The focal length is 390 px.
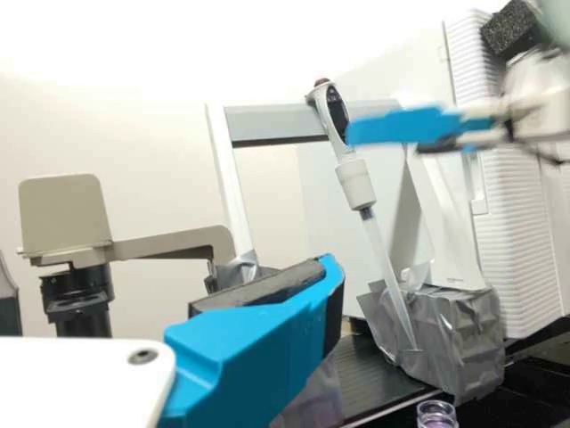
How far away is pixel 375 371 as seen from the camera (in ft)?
1.837

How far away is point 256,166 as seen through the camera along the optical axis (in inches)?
49.46

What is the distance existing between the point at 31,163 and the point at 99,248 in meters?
0.849

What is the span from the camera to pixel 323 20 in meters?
1.342

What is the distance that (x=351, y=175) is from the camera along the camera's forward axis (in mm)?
441

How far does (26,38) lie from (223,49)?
536 mm

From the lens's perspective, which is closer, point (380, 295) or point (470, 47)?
point (470, 47)

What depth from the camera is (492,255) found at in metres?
0.509

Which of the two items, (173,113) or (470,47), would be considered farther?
(173,113)

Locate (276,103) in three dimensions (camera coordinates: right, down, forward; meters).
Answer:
(-0.011, -0.138, 0.487)

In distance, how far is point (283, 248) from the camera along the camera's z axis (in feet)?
4.141

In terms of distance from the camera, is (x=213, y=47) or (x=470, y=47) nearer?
(x=470, y=47)

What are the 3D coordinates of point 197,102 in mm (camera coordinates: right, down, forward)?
(-266, -340, 1183)

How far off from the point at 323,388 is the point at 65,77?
42.21 inches

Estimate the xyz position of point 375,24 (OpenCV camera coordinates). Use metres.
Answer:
(0.287, -0.605, 1.249)

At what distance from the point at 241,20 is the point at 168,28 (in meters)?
0.237

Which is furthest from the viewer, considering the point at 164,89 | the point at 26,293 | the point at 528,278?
the point at 164,89

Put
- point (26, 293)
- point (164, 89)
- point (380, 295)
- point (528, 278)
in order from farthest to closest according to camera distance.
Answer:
point (164, 89) > point (26, 293) > point (380, 295) > point (528, 278)

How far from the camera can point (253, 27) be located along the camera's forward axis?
1.281m

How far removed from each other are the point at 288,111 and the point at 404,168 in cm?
21.7

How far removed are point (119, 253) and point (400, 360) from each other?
39.6 centimetres

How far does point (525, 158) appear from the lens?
541mm

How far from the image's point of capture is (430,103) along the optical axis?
54.7 centimetres
